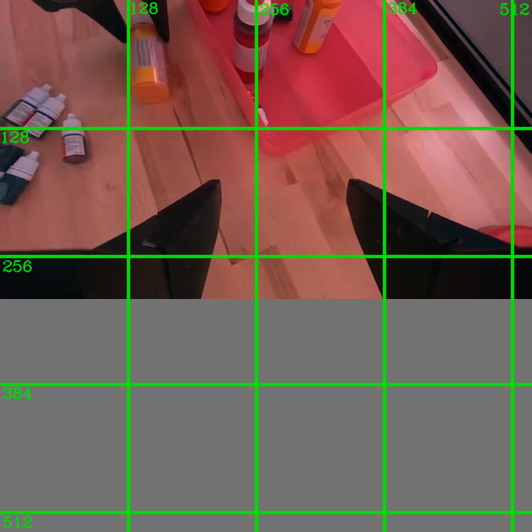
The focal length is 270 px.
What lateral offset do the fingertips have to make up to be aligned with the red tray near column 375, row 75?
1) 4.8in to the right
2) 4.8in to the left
1)
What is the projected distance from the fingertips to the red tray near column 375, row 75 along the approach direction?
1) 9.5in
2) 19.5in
1)
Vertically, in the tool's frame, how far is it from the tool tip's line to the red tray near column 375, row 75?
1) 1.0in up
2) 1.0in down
1)
